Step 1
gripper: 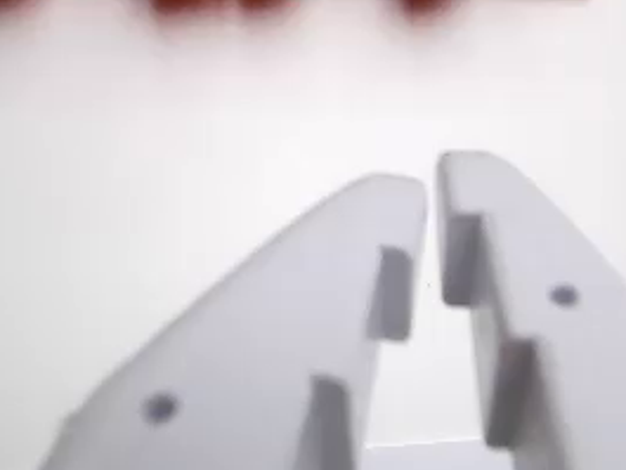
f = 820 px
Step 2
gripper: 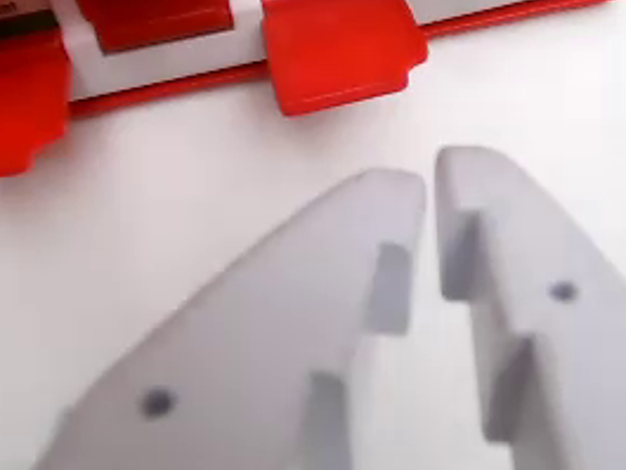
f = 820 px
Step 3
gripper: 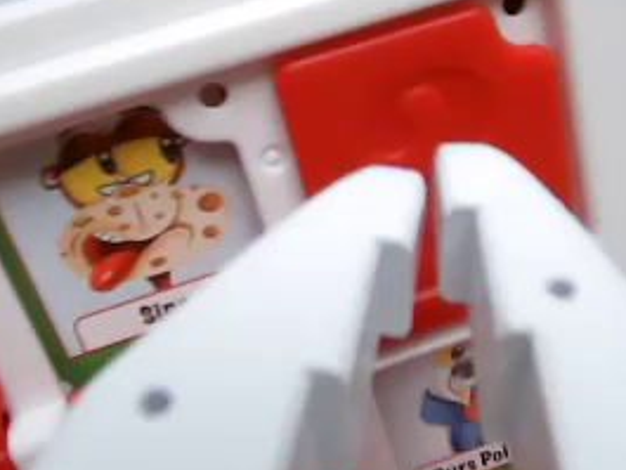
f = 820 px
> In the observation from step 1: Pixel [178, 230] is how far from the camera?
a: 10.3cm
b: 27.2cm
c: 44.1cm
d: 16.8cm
b
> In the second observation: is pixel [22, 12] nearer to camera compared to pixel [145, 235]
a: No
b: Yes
b
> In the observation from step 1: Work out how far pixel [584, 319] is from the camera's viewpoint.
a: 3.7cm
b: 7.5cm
b
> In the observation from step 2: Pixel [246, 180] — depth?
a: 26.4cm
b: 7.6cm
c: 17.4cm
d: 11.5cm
c
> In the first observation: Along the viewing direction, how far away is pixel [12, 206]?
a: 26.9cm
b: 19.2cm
a
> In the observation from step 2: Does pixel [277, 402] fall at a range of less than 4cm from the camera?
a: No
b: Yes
a
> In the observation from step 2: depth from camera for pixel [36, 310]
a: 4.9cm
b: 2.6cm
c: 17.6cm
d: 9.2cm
c
